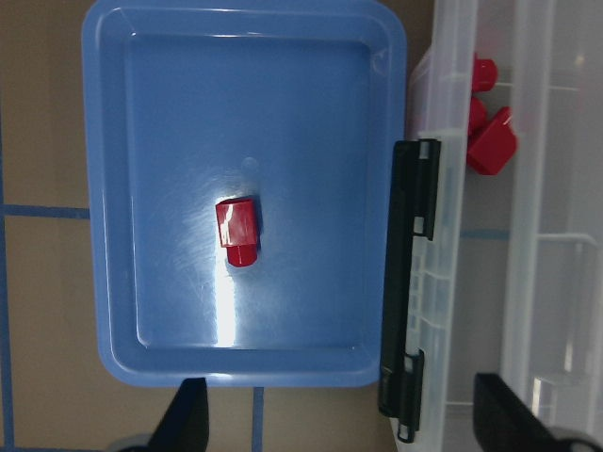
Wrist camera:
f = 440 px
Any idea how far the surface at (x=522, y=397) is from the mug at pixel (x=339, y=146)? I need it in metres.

not in frame

